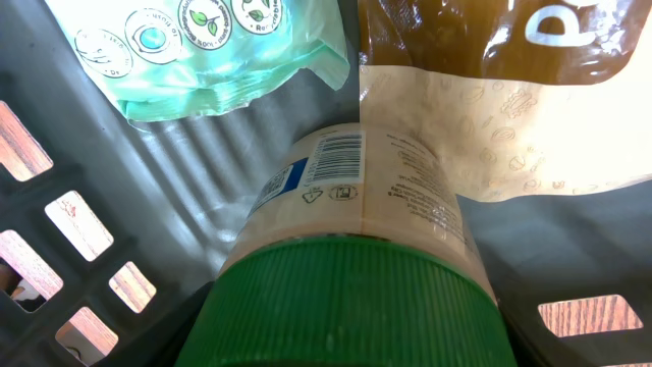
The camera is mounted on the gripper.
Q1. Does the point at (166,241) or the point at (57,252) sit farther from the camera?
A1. The point at (166,241)

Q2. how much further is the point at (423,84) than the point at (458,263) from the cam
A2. Approx. 0.031 m

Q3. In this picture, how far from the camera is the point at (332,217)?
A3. Approx. 0.066 m

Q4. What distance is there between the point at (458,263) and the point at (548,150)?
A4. Approx. 0.055 m

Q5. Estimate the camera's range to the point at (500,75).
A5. Approx. 0.085 m

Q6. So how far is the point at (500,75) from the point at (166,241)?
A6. Approx. 0.142 m

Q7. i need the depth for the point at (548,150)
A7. Approx. 0.095 m

